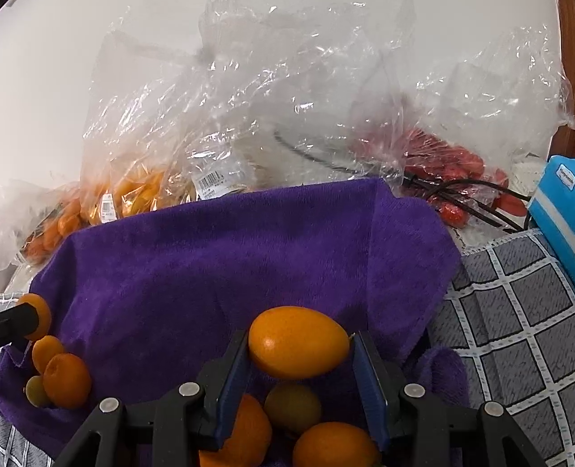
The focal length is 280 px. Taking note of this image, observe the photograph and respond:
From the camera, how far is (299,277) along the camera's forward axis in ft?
0.57

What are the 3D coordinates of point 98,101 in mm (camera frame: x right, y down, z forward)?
(-214, -157, 234)

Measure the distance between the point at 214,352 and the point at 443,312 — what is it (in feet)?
0.44

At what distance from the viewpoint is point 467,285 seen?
0.14 metres

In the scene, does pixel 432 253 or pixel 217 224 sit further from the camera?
pixel 217 224

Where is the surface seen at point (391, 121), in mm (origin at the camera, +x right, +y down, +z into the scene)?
(69, -78, 168)

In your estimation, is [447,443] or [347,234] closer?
[447,443]

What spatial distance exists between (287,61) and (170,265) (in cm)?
17.7

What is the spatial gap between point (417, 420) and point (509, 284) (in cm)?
13.0

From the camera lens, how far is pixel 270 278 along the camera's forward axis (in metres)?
0.18

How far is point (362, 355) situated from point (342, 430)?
0.03 m

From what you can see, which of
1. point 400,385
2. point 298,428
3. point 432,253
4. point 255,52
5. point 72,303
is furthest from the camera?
point 72,303

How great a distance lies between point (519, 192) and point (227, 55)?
0.28 metres

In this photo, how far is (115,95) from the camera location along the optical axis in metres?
0.23

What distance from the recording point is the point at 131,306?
0.612 feet

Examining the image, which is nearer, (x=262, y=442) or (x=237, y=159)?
(x=262, y=442)

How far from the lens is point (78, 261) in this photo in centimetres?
23.4

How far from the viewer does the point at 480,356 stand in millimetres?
110

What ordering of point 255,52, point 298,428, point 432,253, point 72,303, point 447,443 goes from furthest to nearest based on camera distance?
point 72,303 → point 255,52 → point 432,253 → point 298,428 → point 447,443

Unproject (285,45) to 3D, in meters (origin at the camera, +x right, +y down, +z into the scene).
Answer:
(-0.003, -0.125, 0.153)

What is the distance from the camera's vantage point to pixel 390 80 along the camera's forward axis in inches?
5.69

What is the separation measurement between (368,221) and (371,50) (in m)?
0.11

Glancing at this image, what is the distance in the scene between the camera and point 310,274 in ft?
0.57
